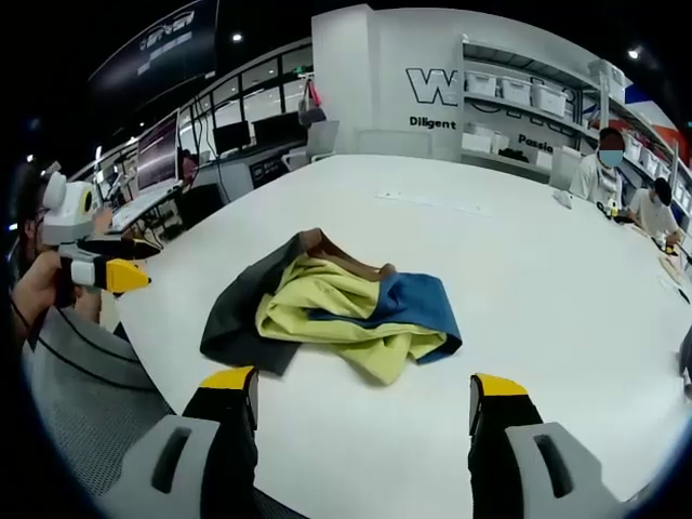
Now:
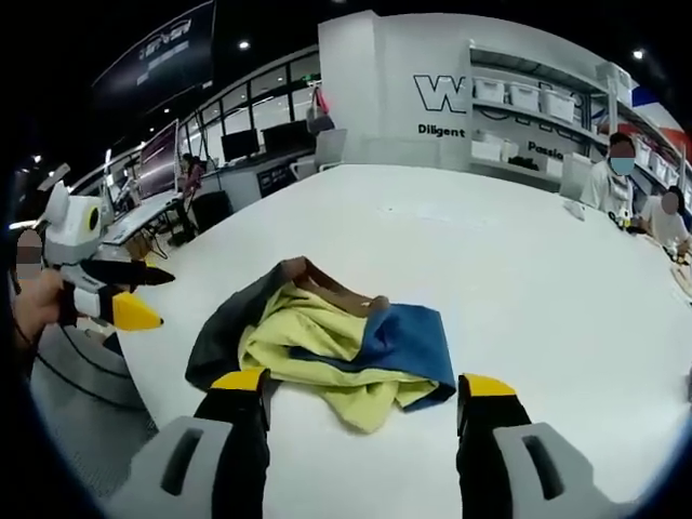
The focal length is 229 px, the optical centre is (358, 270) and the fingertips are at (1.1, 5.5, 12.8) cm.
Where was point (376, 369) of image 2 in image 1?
[391, 323]
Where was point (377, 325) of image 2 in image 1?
[389, 288]
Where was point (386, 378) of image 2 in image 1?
[401, 331]
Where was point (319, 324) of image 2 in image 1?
[337, 288]
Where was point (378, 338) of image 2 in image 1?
[391, 297]
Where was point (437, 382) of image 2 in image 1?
[445, 334]
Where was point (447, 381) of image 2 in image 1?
[453, 333]
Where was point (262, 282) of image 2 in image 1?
[278, 254]
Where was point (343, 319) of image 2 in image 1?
[358, 283]
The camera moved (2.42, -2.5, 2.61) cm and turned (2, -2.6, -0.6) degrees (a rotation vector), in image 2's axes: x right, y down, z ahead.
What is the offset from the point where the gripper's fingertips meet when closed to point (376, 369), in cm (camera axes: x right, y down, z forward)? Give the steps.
Match in image 1: (391, 323)
Lens distortion: too large to triangulate
Depth ≈ 17.6 cm
Right of the camera ≈ 1.5 cm
Down from the camera ≈ 8.2 cm
Offset = (right, down, depth) - fingertips = (1.5, 8.2, 17.6) - (1.1, 5.5, 12.8) = (0.4, 2.7, 4.8) cm
If I closed now, would that point be between the fingertips? no
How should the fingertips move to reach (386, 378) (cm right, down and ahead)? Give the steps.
Match in image 1: (401, 331)
Lens distortion: too large to triangulate
Depth ≈ 16.7 cm
Right of the camera ≈ 2.3 cm
Down from the camera ≈ 8.7 cm
Offset = (right, down, depth) - fingertips = (2.3, 8.7, 16.7) - (1.1, 5.5, 12.8) = (1.2, 3.2, 3.9) cm
If I closed now, would that point be between the fingertips? no
